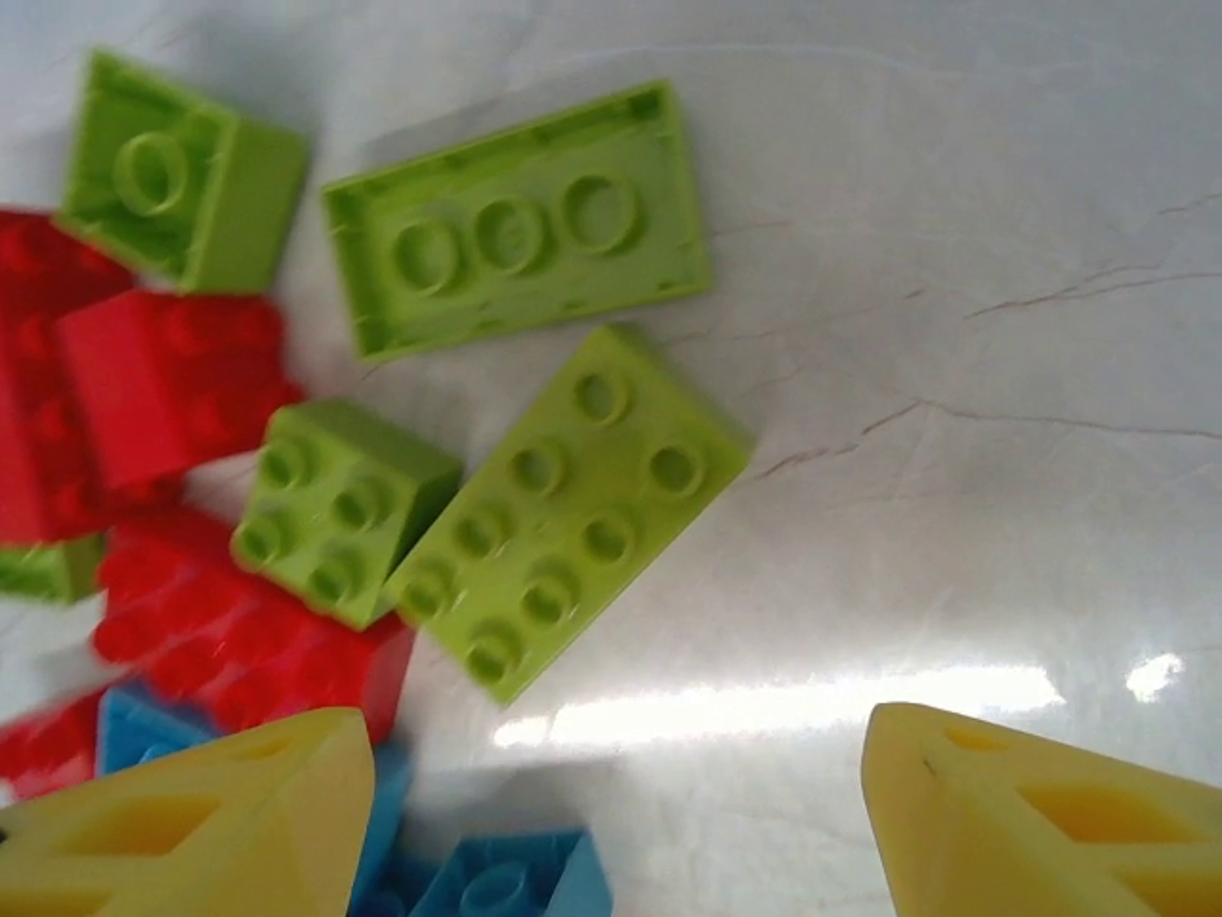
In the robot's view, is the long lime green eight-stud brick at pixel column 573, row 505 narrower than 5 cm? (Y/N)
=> Y
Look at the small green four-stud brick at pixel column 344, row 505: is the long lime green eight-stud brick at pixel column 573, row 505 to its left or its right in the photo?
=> right
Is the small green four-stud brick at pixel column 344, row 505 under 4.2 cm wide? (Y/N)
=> Y
